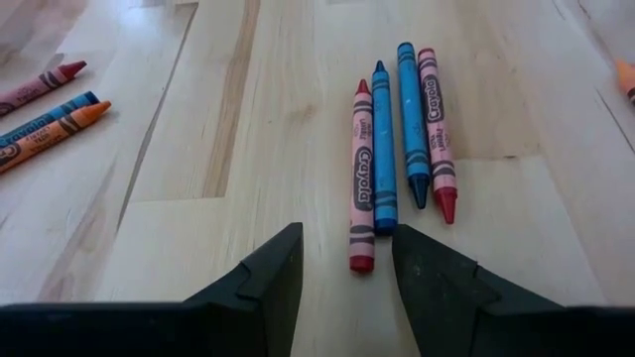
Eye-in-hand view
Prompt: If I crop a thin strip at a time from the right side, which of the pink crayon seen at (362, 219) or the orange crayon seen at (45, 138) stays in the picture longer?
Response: the orange crayon

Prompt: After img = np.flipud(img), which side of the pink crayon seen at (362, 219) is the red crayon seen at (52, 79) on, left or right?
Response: left

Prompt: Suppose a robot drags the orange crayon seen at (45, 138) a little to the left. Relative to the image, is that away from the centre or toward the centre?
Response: away from the centre

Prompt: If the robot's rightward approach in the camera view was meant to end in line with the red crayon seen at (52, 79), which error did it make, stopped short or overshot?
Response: overshot

